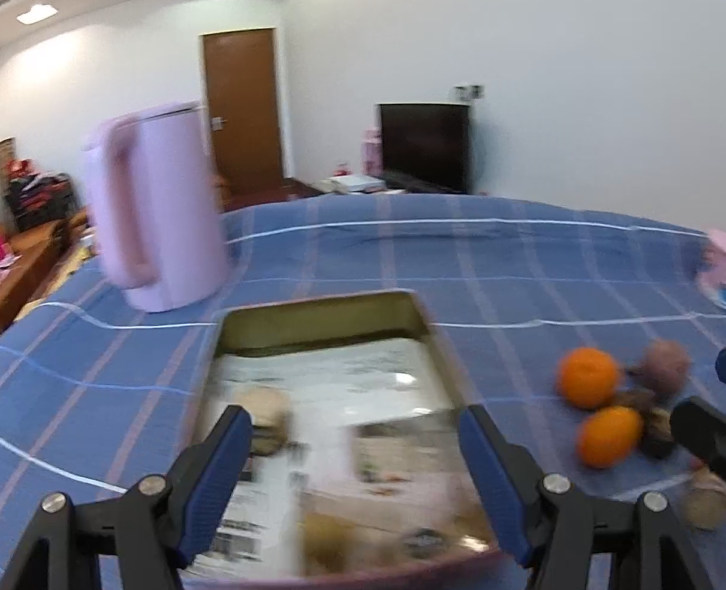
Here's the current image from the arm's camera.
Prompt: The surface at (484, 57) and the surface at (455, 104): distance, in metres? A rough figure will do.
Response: around 0.3 meters

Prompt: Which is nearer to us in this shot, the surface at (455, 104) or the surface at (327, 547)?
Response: the surface at (327, 547)

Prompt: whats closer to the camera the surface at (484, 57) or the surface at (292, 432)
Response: the surface at (292, 432)

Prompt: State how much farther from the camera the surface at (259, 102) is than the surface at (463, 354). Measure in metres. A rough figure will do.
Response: around 3.4 meters

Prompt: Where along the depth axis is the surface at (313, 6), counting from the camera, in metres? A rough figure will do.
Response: around 2.6 meters

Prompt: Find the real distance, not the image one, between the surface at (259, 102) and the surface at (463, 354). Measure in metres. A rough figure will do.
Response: around 4.3 meters

